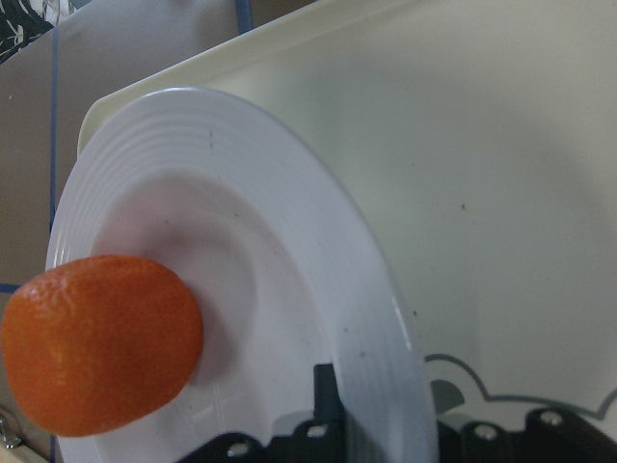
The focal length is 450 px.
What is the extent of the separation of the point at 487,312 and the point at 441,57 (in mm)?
101

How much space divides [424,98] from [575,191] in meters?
0.067

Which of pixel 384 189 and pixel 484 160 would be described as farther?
pixel 384 189

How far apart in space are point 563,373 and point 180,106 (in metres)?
0.159

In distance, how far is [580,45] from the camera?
0.149m

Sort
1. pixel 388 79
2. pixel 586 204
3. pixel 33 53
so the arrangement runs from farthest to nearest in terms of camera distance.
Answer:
pixel 33 53, pixel 388 79, pixel 586 204

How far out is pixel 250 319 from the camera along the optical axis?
184mm

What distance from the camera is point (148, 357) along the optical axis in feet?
0.581

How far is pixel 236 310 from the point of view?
0.617 feet

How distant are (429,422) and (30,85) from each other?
47.5 cm

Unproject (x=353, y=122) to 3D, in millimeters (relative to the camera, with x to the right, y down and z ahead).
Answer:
(19, -50, 203)

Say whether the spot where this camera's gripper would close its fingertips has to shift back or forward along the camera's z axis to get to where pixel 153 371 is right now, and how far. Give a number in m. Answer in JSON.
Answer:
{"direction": "forward", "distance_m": 0.019}

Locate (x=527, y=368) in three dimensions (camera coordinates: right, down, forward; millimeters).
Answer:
(76, 48, 157)

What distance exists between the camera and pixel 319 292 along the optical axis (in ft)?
0.417

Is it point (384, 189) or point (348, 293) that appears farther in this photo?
point (384, 189)

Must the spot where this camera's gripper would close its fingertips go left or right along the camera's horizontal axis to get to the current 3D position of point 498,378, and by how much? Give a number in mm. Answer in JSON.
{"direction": "right", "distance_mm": 57}

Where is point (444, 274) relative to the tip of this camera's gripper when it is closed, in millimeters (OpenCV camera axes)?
(41, -41, 16)

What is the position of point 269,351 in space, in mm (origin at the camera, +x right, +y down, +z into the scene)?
(-16, 48, 180)

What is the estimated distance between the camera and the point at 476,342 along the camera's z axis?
16.8 cm

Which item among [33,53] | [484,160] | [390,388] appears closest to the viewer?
[390,388]

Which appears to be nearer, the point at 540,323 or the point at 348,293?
the point at 348,293

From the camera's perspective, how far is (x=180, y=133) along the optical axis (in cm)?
15.8

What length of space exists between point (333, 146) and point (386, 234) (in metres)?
0.050

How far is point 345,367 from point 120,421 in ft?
0.335

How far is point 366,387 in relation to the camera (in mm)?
117

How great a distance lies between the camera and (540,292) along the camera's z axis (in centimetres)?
15.6

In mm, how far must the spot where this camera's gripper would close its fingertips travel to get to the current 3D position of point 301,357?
20
